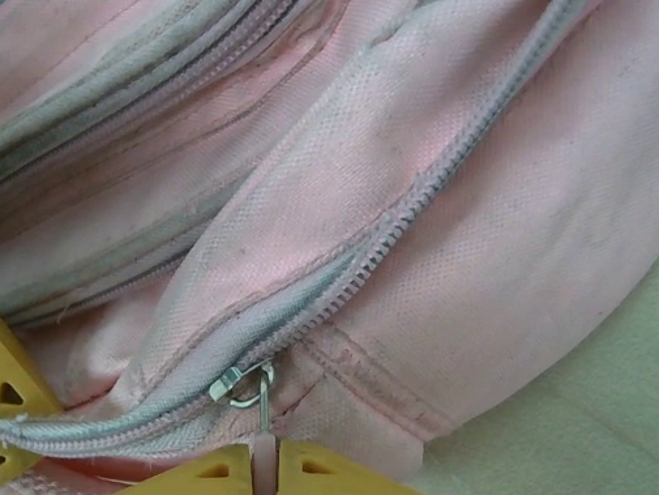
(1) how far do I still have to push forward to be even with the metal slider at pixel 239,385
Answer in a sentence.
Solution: Along the gripper's pointing direction, the metal slider at pixel 239,385 lies ahead of the fingertips by 0.2 in.
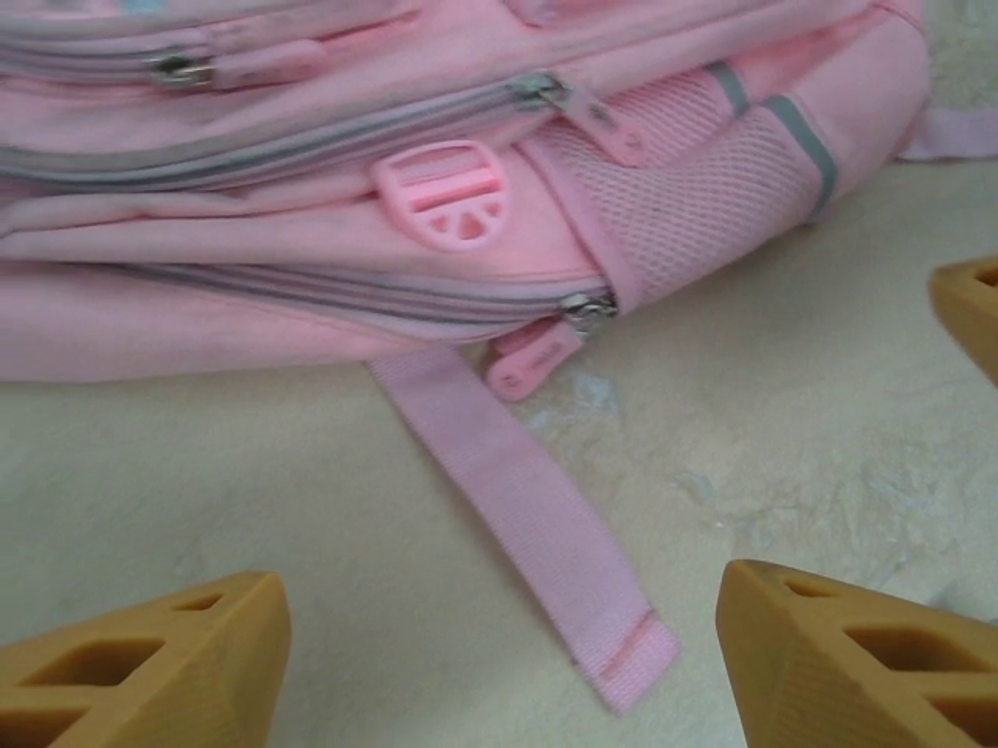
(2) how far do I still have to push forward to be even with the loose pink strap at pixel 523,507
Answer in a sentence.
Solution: Along the gripper's pointing direction, the loose pink strap at pixel 523,507 lies ahead of the fingertips by 2.8 in.
